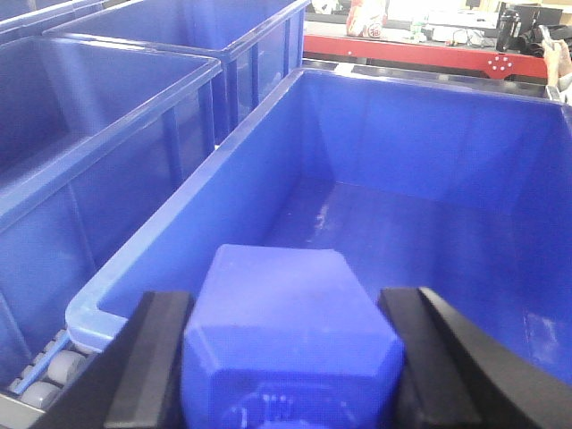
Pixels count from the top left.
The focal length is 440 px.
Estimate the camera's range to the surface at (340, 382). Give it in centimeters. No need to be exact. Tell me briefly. The camera sees the surface at (340, 382) at a depth of 7 centimeters.
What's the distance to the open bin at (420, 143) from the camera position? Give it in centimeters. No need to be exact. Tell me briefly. Seen from the camera, the open bin at (420, 143) lies at a depth of 61 centimeters.
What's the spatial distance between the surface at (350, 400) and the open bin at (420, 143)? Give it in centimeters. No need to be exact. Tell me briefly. Straight-line distance, the surface at (350, 400) to the open bin at (420, 143): 57 centimeters.
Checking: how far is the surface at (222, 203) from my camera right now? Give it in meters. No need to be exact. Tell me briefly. Measured from the camera, the surface at (222, 203) is 0.42 meters away.
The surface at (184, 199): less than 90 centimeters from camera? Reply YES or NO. YES.
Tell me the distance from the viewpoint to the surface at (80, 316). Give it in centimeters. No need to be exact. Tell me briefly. The range from the camera to the surface at (80, 316) is 26 centimeters.
